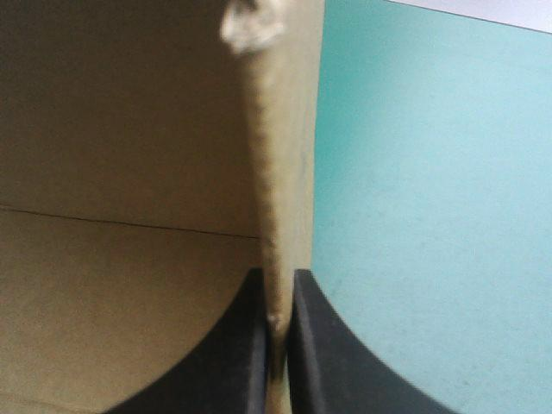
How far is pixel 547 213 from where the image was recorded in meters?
0.27

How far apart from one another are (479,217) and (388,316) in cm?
9.1

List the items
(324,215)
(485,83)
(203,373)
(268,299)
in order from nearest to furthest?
(203,373), (268,299), (324,215), (485,83)

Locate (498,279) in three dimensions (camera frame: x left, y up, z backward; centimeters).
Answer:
(-13.0, -5.4, -25.0)

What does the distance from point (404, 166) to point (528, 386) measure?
14.8 cm

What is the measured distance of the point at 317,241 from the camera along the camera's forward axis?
27.2 cm

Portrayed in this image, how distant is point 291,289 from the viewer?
10.3cm

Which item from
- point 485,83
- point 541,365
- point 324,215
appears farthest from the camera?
point 485,83

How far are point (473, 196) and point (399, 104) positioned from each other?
93 mm

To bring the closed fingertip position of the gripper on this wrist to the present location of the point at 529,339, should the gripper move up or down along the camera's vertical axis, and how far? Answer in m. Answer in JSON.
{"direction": "down", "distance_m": 0.050}

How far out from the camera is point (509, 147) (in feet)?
1.00

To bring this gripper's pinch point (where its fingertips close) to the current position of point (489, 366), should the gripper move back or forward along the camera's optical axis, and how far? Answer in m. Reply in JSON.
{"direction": "forward", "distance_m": 0.102}

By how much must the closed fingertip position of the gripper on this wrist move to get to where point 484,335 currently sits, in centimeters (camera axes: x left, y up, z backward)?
(-11.2, -4.9, -11.1)

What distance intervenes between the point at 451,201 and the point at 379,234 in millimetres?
55

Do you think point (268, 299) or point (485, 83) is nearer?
point (268, 299)

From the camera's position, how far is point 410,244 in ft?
0.88

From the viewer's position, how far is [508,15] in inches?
15.40

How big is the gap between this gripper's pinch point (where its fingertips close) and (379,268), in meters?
0.15

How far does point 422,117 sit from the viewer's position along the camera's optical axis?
32.5cm

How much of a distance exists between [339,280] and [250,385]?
0.20m

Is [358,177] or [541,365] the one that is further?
[358,177]

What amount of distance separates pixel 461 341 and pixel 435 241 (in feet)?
0.20

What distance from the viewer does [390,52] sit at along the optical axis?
1.212 ft

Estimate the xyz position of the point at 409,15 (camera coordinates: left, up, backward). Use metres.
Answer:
(-0.124, 0.159, -0.396)

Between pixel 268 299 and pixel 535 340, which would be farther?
pixel 535 340

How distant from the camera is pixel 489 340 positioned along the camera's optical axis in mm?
232

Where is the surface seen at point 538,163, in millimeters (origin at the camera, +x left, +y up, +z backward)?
(-180, 16, -294)
